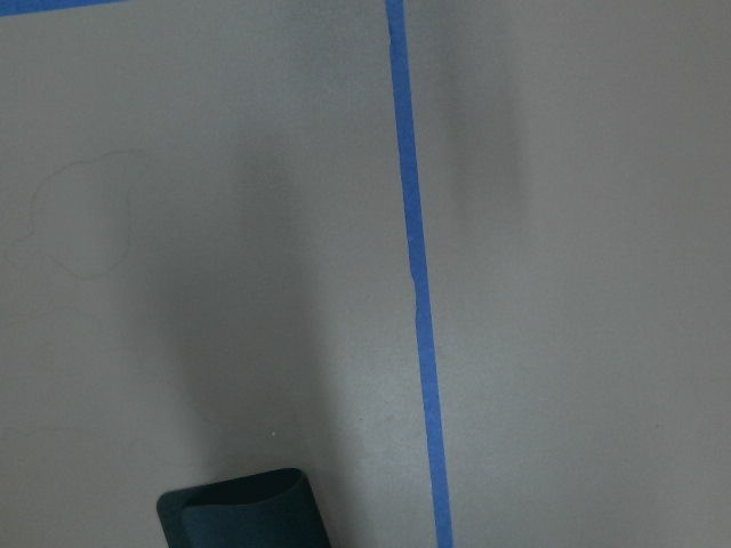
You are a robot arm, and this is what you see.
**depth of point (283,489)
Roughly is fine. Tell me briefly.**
The depth is 322 mm.

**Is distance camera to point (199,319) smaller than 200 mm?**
No.

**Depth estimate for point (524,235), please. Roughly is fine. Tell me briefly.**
306 mm, roughly.

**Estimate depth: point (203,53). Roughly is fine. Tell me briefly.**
Maybe 301 mm.

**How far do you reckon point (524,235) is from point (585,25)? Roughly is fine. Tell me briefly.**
It comes to 121 mm.

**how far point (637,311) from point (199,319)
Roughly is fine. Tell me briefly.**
I get 260 mm.

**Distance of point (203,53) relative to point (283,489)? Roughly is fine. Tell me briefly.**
~263 mm

